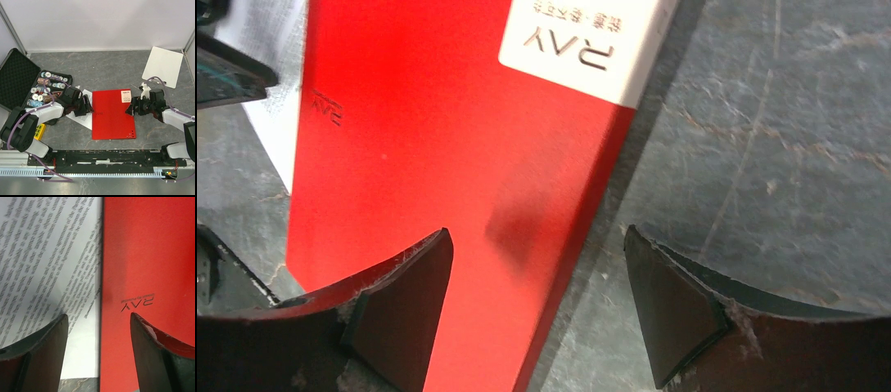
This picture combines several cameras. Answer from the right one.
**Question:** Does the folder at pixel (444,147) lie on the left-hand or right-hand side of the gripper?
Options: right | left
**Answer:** left

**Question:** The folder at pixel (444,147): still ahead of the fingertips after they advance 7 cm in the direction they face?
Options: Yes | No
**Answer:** No

